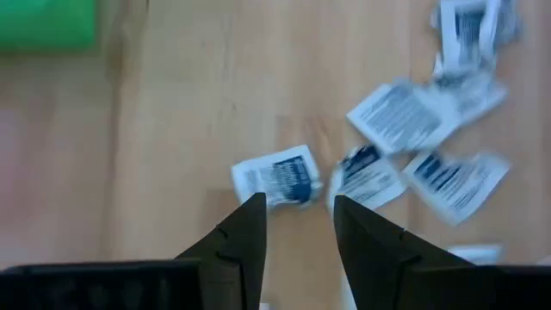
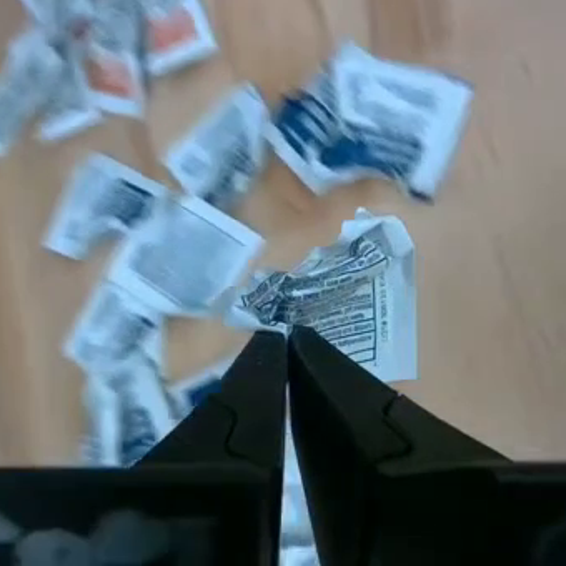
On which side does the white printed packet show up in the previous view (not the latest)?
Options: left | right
right
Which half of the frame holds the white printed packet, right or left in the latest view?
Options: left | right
left
